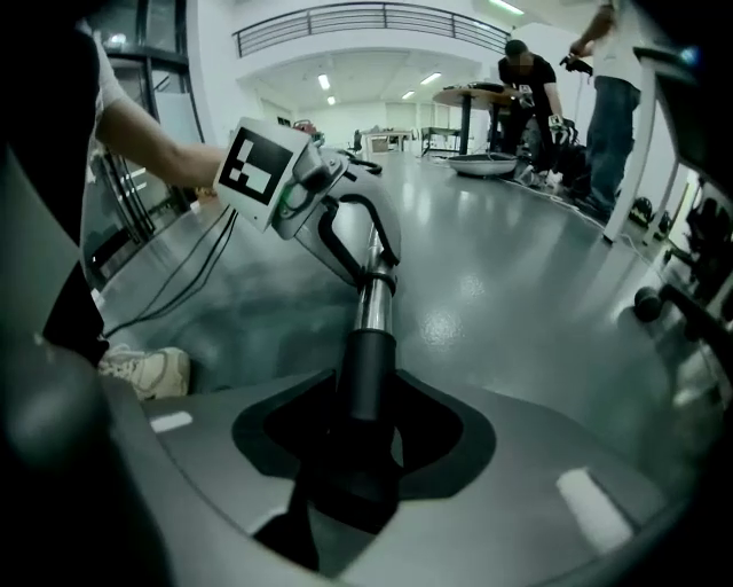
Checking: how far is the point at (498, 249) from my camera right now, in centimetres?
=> 29.8
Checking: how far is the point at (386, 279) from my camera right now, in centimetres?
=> 19.9
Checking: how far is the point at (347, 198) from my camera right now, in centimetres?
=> 17.9
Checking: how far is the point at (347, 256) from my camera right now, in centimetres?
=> 20.9
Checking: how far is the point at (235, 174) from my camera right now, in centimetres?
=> 13.4
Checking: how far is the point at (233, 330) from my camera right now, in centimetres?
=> 22.2
